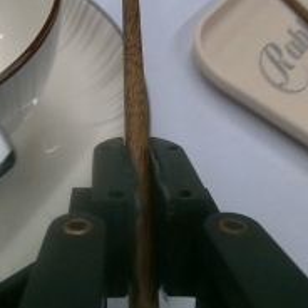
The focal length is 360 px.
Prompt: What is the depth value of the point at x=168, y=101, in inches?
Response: Roughly 8 inches

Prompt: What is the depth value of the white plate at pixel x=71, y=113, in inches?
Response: Roughly 6 inches

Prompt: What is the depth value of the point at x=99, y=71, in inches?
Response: Roughly 7 inches

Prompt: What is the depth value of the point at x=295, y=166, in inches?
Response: Roughly 7 inches

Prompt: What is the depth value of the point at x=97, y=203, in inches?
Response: Roughly 3 inches

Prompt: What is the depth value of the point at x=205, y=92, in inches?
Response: Roughly 8 inches

